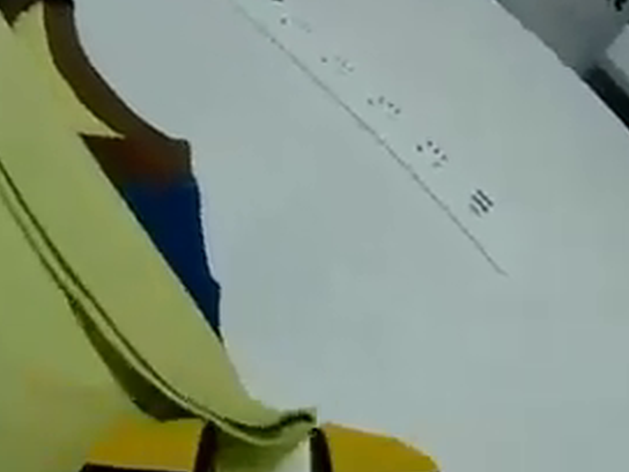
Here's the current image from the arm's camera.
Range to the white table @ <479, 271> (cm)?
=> 24.3 cm
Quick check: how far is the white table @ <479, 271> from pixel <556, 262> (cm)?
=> 8.5 cm
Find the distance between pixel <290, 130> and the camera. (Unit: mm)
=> 236 mm
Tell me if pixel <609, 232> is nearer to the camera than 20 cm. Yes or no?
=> no
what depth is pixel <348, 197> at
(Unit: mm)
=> 227 mm
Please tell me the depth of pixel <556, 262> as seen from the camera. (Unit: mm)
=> 290 mm
